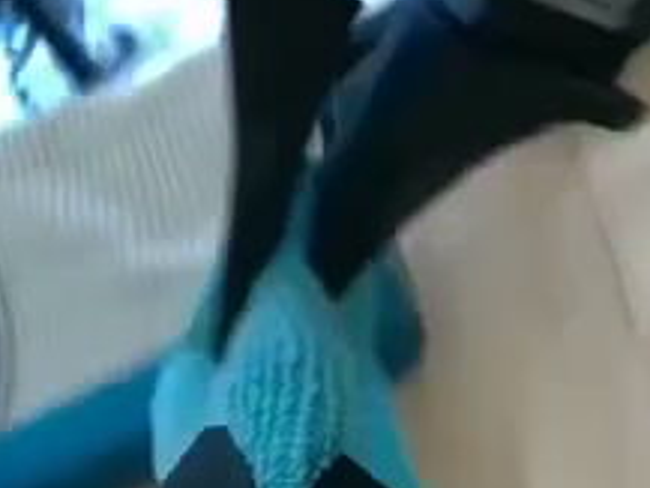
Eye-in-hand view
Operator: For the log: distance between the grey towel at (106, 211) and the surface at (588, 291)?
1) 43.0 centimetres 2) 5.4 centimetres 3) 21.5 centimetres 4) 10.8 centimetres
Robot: 3
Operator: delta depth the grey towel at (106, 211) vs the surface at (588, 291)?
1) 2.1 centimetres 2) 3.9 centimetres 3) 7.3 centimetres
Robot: 3
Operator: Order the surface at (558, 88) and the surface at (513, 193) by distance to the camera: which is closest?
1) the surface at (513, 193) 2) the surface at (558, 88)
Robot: 2
